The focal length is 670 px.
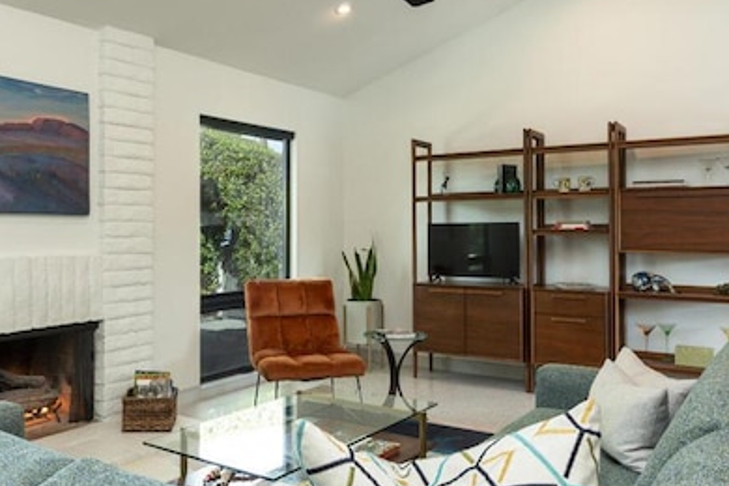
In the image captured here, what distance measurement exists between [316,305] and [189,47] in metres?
2.05

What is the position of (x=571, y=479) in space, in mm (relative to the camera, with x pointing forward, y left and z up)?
(1053, -301, -349)

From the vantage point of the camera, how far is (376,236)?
6.23 m

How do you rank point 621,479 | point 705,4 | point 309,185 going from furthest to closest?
1. point 309,185
2. point 705,4
3. point 621,479

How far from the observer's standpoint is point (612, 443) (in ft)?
7.39

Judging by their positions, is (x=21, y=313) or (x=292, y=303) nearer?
(x=21, y=313)

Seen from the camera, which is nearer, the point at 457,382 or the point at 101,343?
the point at 101,343

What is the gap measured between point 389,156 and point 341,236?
0.88 metres

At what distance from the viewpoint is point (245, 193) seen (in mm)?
5379

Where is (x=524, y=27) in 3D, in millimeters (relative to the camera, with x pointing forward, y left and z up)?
(5585, -1273, 1752)

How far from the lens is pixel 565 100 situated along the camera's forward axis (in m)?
5.46

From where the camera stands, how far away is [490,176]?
576cm

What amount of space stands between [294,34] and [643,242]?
286cm

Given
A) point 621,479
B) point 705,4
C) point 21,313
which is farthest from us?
point 705,4

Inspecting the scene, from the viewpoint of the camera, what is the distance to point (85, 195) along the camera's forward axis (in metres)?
3.91

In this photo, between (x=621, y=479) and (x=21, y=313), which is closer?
(x=621, y=479)

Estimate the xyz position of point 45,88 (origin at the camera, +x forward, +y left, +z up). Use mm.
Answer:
(3689, 1853, 897)

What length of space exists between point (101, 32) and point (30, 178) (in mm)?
1059

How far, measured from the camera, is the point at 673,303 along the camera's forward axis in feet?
16.9

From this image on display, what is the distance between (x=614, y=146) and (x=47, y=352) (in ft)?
13.3

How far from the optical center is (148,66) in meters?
4.28

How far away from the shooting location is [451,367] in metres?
5.92

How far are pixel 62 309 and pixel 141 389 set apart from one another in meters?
0.67
